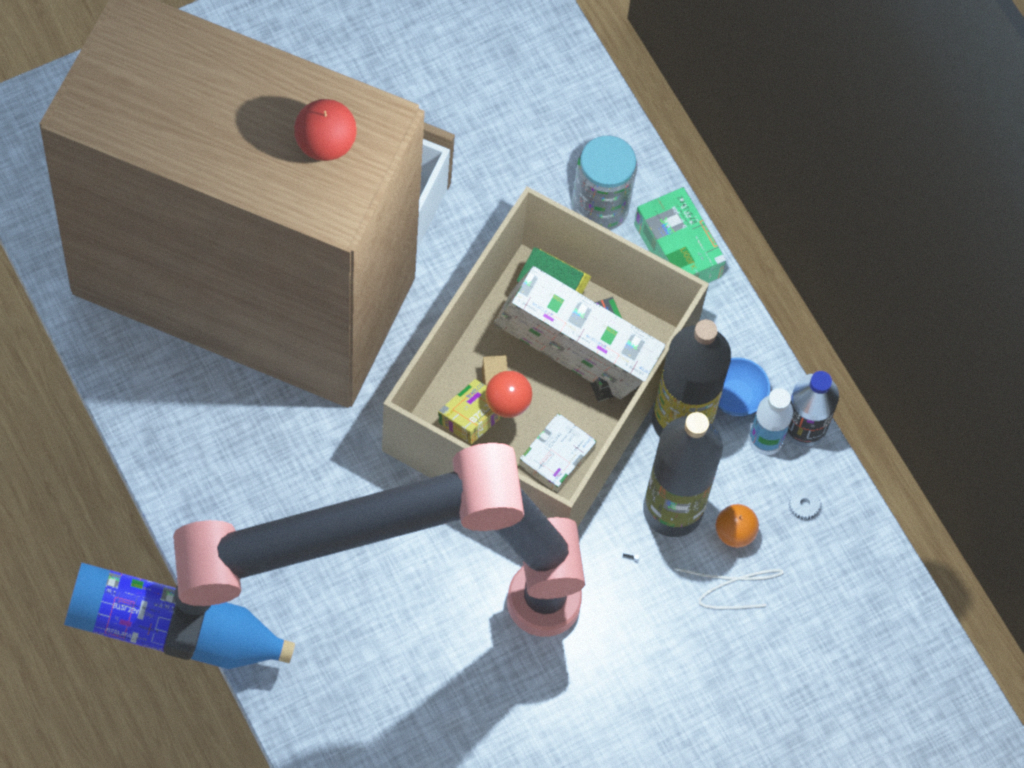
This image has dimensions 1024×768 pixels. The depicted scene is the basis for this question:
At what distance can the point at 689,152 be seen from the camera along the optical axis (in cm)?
525.5

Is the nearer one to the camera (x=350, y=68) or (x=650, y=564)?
(x=650, y=564)

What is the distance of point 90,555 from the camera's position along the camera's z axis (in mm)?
4883

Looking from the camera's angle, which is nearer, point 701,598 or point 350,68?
point 701,598

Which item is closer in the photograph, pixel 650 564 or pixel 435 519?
pixel 435 519

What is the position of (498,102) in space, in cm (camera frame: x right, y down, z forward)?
(-2.1, -42.9, 449.8)

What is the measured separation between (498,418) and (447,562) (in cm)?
21.8

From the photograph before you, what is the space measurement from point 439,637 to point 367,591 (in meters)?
0.12

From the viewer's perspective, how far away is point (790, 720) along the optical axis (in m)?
4.12

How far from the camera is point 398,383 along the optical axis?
4112mm

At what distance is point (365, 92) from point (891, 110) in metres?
0.93

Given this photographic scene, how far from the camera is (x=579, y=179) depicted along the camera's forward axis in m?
4.32

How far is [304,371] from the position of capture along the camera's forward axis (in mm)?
4225

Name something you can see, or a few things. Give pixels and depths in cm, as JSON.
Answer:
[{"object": "bottle", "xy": [812, 408], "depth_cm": 418.3}]

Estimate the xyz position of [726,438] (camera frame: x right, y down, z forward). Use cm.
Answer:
(31.2, 7.9, 429.0)

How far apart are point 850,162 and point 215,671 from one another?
1.31 m

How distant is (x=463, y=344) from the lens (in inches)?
170.31

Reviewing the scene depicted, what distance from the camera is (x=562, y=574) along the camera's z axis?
396.1 cm
